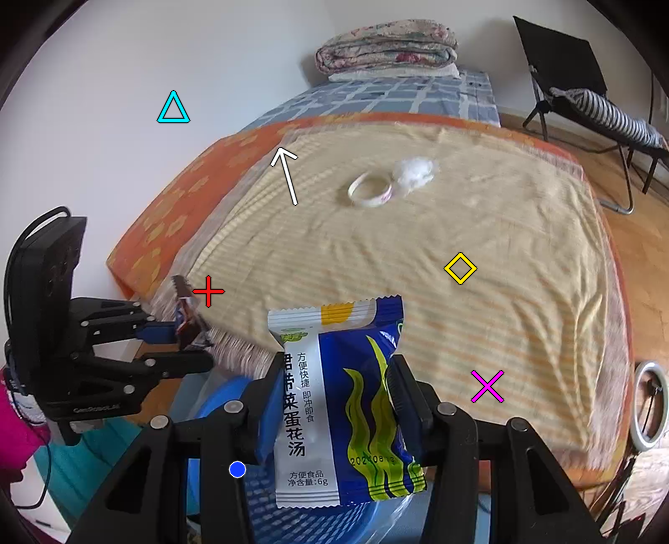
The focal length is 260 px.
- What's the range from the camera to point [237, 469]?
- 2.0 inches
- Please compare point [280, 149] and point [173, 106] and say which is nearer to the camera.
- point [280, 149]
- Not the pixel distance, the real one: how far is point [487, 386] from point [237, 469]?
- 7.8 inches
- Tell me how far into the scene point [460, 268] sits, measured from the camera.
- 9.4 inches
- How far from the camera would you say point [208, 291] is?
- 12.2 inches
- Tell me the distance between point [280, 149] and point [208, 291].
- 14.7 inches
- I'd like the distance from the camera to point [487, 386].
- 6.9 inches
